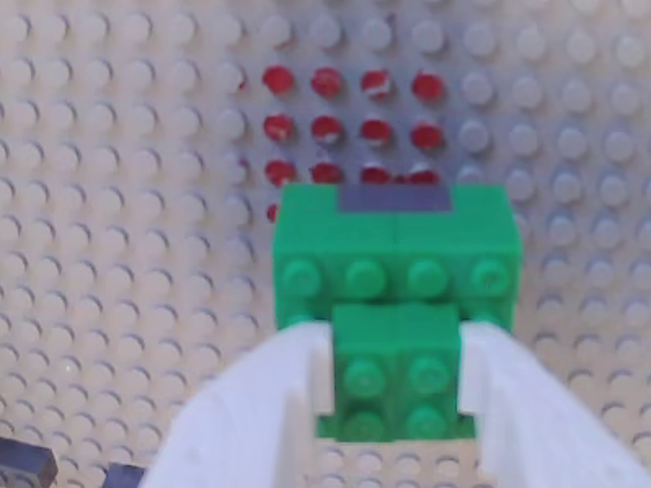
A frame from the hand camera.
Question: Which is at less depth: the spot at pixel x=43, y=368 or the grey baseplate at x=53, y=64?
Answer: The grey baseplate at x=53, y=64 is nearer the lens.

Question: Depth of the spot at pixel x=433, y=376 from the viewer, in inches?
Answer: I'd say 4 inches.

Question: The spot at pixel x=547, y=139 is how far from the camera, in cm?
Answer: Somewhere near 14 centimetres.

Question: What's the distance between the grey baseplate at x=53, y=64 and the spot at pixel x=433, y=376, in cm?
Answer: Best guess: 9 centimetres.

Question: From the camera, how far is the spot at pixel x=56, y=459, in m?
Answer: The camera is 0.21 metres from the spot at pixel x=56, y=459.

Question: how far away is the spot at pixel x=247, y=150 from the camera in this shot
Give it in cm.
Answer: 16 centimetres, roughly.

